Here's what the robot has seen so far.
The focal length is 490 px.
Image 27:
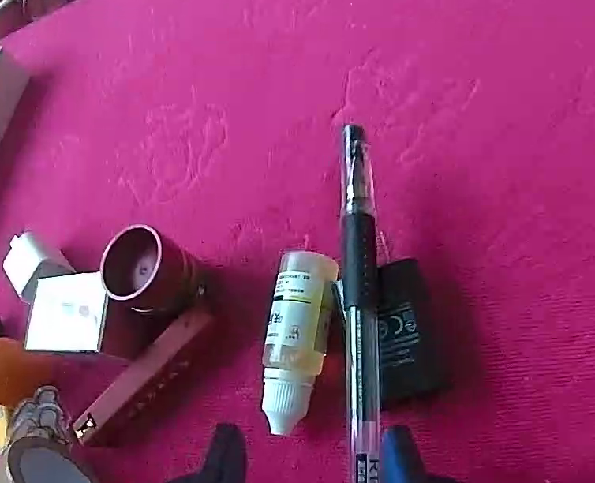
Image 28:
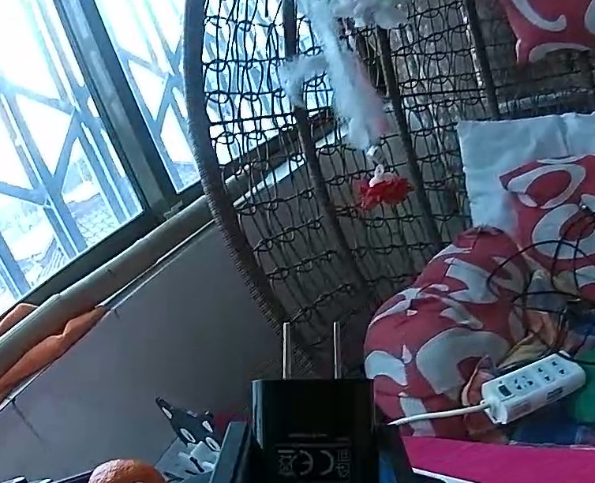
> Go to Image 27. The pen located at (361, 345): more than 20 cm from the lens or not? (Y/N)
N
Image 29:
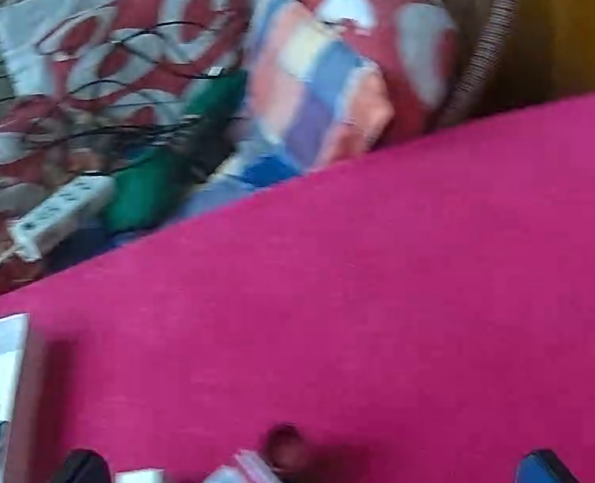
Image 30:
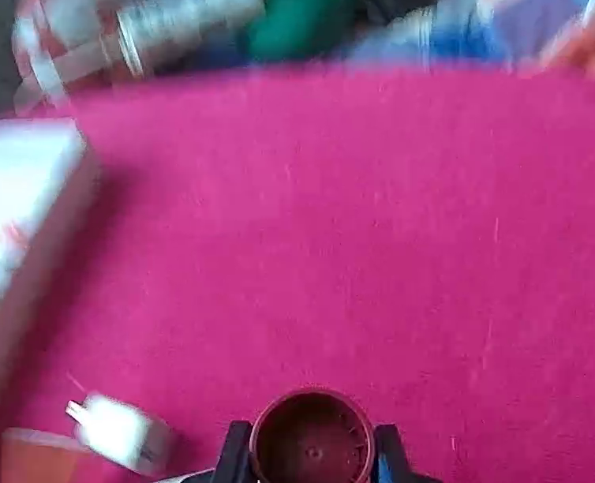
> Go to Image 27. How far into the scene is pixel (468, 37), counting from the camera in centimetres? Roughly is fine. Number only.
20
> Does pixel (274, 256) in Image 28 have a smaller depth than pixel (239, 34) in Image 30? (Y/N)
N
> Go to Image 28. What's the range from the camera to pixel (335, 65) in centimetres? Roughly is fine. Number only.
62
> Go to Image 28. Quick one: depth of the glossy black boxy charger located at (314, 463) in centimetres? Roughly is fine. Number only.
10
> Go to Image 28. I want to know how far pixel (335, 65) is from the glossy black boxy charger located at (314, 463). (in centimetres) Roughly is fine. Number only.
59
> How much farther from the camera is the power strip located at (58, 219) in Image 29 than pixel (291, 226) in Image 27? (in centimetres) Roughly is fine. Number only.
30
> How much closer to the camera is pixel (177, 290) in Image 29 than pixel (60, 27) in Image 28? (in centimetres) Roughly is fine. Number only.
38
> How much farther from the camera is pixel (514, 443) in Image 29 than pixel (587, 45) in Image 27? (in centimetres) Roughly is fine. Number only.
7
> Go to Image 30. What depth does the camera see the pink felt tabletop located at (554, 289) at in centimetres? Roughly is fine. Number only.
20
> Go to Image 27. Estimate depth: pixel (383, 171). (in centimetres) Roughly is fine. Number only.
19
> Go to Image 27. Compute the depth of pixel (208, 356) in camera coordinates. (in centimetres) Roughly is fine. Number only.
19
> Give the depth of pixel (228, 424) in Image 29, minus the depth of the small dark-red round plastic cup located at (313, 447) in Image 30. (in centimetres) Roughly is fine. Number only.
20
